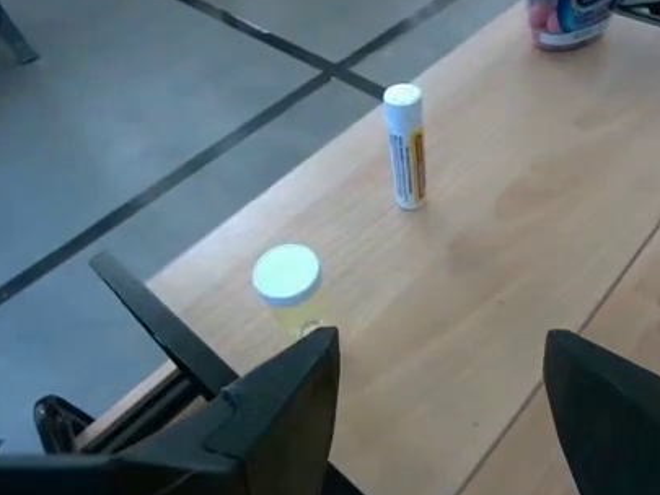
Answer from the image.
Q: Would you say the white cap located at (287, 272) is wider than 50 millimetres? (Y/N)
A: N
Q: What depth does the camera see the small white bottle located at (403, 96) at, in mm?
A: About 251 millimetres
